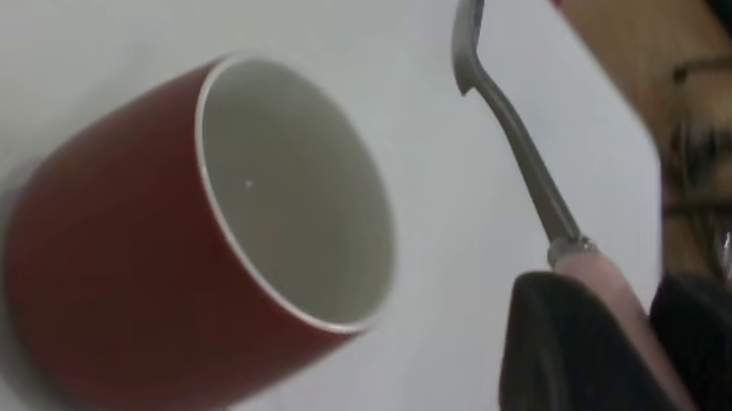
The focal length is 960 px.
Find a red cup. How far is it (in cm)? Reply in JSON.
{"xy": [198, 247], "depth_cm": 22.6}
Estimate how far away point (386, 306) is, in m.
0.256
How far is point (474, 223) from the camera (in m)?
0.506
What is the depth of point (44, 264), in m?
0.261
